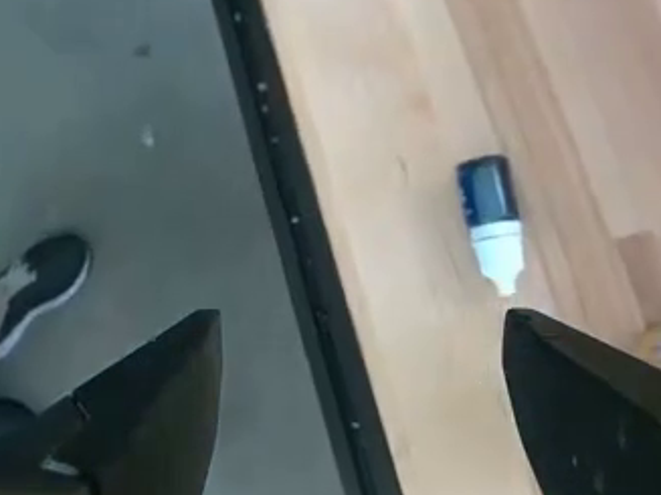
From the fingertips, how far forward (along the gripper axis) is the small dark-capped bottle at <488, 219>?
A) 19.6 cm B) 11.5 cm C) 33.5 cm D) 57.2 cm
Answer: B
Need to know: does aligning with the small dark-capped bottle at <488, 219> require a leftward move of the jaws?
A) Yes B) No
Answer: B
